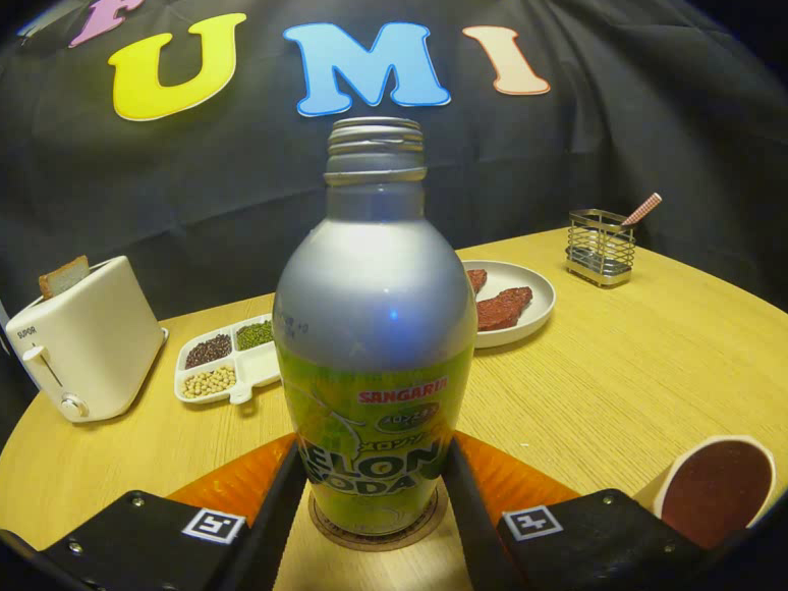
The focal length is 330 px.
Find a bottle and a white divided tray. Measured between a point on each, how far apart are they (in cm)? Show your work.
Bottle: at (377, 317), depth ≈ 7.5 cm
White divided tray: at (255, 363), depth ≈ 30.2 cm
Difference in the image plane ≈ 13.0 cm
Depth difference = 30.2 - 7.5 = 22.7 cm
Total distance = √(difference in the image plane² + depth difference²) = √(13.0² + 22.7²) = 26.2 cm
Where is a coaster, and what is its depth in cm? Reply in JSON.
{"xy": [372, 544], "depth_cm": 13.0}
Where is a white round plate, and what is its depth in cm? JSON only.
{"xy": [508, 276], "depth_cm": 38.7}
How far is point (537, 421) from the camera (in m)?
0.197
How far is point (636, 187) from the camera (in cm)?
59.1
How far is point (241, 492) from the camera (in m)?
0.087
